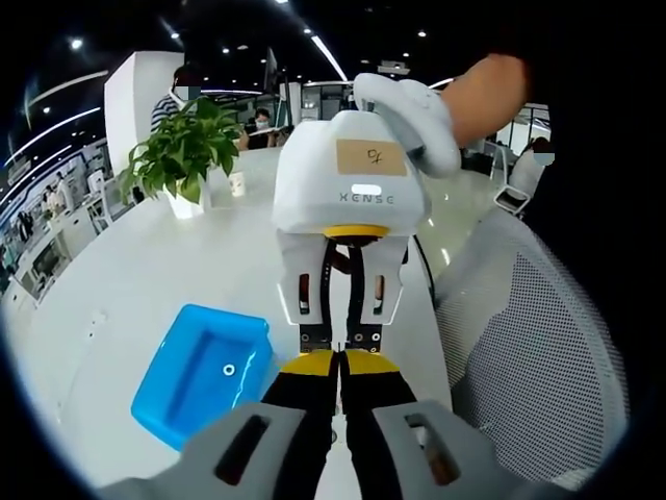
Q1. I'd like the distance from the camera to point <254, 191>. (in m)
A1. ~0.694 metres

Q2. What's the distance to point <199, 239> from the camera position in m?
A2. ~0.451 metres

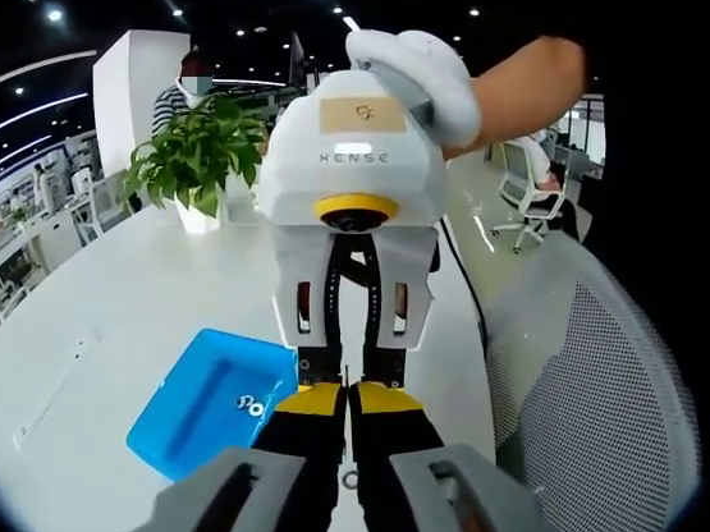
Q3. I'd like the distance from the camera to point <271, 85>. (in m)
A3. ~4.006 metres

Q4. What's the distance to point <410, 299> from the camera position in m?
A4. ~0.134 metres

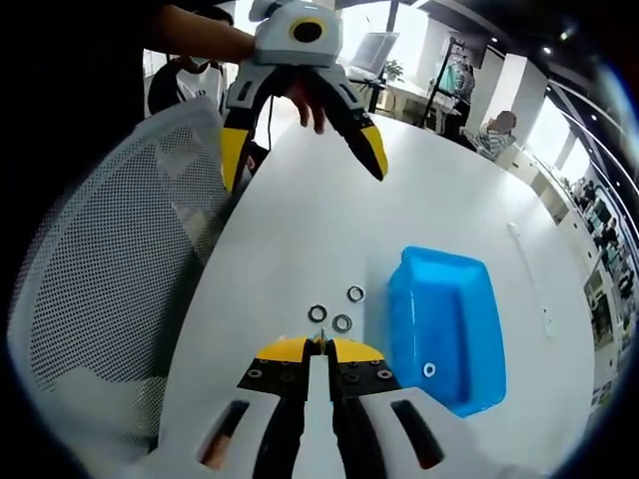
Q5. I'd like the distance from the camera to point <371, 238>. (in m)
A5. ~0.270 metres

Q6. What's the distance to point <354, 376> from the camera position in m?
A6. ~0.068 metres

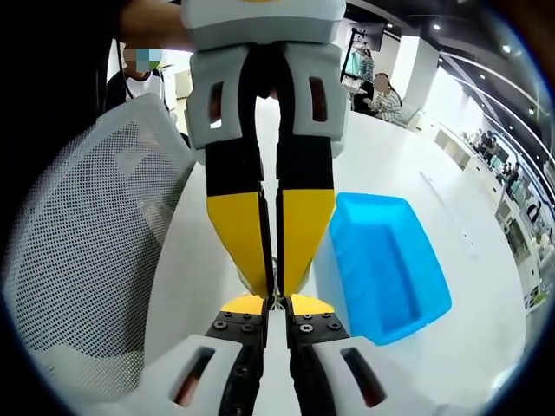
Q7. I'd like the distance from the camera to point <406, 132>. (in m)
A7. ~0.709 metres

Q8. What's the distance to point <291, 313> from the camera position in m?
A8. ~0.084 metres

